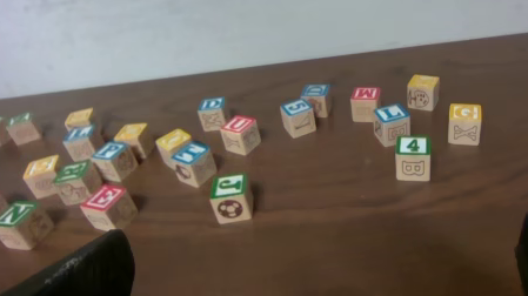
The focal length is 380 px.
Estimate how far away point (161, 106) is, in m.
0.550
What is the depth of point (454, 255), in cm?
27.8
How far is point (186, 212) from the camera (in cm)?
35.5
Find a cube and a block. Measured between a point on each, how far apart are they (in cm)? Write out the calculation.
Cube: pixel (231, 197), depth ≈ 32.3 cm
Block: pixel (111, 212), depth ≈ 33.1 cm
Difference in the image plane ≈ 10.8 cm
Depth difference = 33.1 − 32.3 = 0.8 cm
Total distance = √(difference in the image plane² + depth difference²) = √(10.8² + 0.8²) = 10.8 cm
